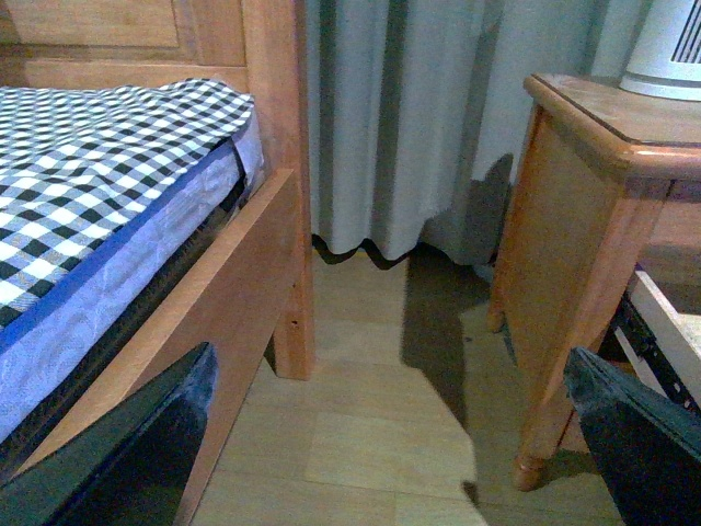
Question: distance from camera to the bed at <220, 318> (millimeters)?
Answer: About 350 mm from the camera.

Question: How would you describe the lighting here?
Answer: Fairly dim, with noticeable shadows

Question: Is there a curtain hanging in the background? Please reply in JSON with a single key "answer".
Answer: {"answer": "yes"}

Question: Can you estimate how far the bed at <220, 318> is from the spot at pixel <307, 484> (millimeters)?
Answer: 370 mm

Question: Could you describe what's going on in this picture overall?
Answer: The view looks down at a bedroom floor between a wooden-framed bed on the left and a wooden piece of furniture on the right. The bed has a dark-and-white checkered cover, and a long grey-blue curtain hangs in the background. Dark shapes that look like gripper fingers poke in from the lower corners.

